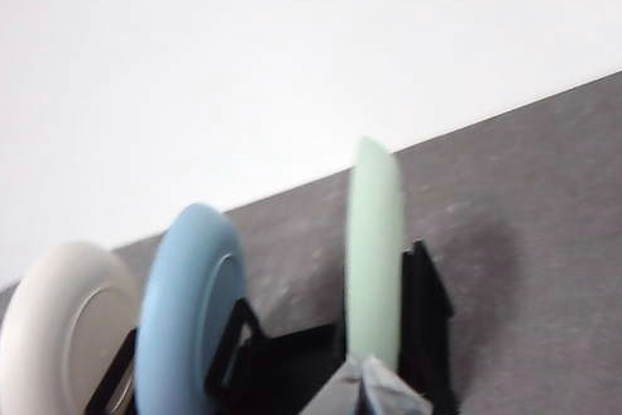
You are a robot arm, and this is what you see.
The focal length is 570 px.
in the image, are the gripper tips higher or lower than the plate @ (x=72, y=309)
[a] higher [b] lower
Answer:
[b] lower
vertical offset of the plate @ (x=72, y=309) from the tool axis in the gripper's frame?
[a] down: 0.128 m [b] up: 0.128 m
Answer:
[a] down: 0.128 m
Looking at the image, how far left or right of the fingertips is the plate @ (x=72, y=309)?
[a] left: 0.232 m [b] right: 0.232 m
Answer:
[a] left: 0.232 m
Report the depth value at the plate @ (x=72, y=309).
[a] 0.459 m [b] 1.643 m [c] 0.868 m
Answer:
[a] 0.459 m
